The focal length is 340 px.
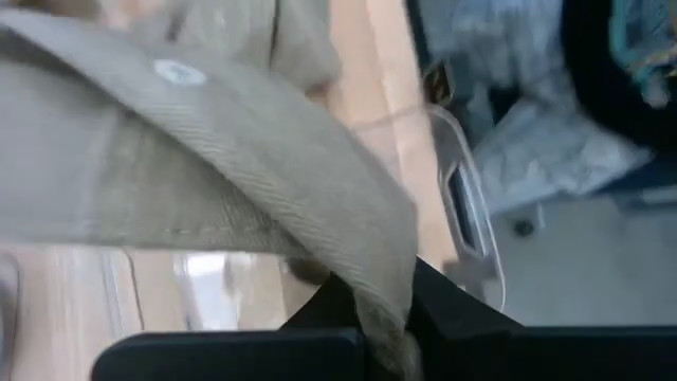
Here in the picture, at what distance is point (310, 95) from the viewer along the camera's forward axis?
1.156 ft

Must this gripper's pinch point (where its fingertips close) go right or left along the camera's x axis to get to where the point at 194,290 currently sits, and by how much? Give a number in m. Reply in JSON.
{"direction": "left", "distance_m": 0.141}

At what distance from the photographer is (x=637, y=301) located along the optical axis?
129.3 cm

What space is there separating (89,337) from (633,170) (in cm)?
97.9

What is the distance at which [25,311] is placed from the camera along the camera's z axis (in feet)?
0.90

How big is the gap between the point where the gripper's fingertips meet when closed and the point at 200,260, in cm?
24.6

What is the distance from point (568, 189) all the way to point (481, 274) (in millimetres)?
472

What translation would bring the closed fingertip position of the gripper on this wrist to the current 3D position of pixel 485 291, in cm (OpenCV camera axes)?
(14.0, 8.2, 24.6)

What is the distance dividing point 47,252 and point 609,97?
2.634ft

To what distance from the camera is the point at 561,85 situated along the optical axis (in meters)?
0.65

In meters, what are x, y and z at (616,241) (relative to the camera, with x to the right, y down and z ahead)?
(1.060, 0.183, 1.307)

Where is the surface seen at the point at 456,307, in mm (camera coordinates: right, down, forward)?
(22, 21, 64)

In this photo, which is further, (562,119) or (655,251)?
(655,251)

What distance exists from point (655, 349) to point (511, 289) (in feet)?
4.30

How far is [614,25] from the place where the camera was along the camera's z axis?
1.793 feet

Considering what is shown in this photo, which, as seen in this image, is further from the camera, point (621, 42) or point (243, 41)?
point (621, 42)

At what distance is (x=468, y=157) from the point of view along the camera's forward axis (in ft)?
1.22

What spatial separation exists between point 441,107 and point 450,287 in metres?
0.30

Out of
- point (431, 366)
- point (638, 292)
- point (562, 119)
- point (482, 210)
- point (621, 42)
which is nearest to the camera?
point (431, 366)

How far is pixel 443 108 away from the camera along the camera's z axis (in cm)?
34.5

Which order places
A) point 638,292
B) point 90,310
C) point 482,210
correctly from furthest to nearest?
point 638,292, point 482,210, point 90,310

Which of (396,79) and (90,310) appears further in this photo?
(396,79)

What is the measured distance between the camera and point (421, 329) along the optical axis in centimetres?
6.7

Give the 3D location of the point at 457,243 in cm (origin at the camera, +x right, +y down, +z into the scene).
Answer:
(12.3, 5.2, 36.1)

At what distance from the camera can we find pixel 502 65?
74.3 cm

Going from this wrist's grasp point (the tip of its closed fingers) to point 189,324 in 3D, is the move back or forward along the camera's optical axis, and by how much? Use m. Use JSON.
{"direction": "forward", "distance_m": 0.189}

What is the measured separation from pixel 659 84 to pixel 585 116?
11.8 cm
